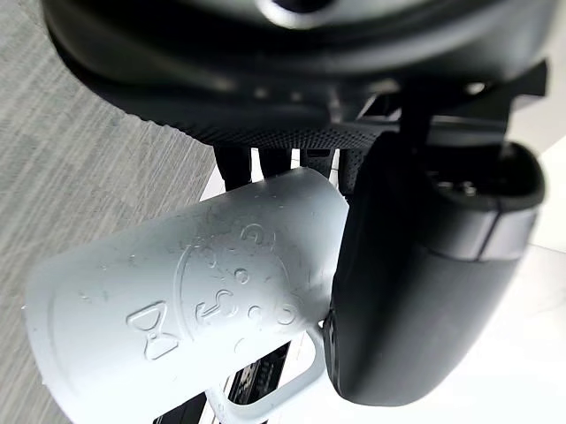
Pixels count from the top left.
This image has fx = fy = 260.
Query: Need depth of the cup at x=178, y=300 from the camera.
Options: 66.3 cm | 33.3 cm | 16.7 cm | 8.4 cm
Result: 8.4 cm
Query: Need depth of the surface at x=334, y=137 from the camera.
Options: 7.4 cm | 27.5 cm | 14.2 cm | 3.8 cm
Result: 7.4 cm
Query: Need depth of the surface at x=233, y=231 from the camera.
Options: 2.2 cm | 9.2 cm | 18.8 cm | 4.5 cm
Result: 9.2 cm
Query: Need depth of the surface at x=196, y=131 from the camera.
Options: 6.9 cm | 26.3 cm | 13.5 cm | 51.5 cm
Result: 6.9 cm
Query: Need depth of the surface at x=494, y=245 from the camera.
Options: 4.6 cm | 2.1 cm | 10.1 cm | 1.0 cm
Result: 4.6 cm
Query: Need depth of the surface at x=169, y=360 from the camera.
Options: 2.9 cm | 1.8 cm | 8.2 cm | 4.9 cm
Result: 8.2 cm
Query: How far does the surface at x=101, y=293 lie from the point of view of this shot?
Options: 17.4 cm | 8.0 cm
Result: 8.0 cm
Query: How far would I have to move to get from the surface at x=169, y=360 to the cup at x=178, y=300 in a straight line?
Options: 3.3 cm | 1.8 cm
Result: 1.8 cm
